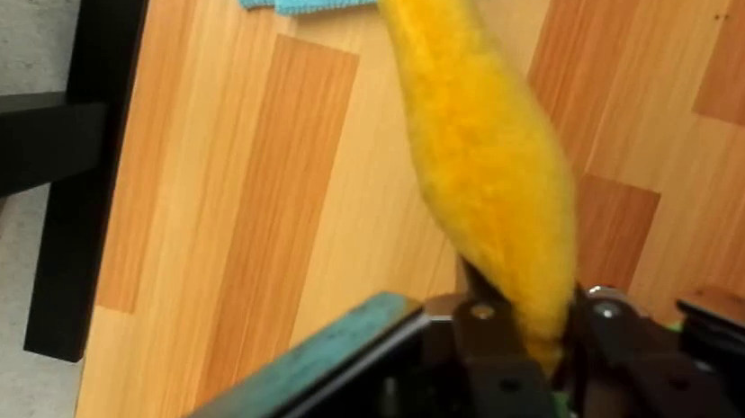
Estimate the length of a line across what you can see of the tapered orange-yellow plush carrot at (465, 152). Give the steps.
Real size ≈ 3.2 cm
Edge pixels: (416, 173), (549, 118)
Size in pixels = √((549 - 416)² + (173 - 118)²) = 144 px
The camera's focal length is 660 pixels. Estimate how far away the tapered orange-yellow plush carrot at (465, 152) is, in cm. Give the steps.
Distance = focal length · real size / size in pixels = 660 · 3.2 / 144 = 14.7 cm
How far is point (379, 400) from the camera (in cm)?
11.8
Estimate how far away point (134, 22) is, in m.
0.757
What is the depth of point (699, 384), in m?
0.096
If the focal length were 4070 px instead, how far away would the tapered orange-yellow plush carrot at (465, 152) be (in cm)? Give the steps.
Distance = focal length · real size / size in pixels = 4070 · 3.2 / 144 = 90.4 cm
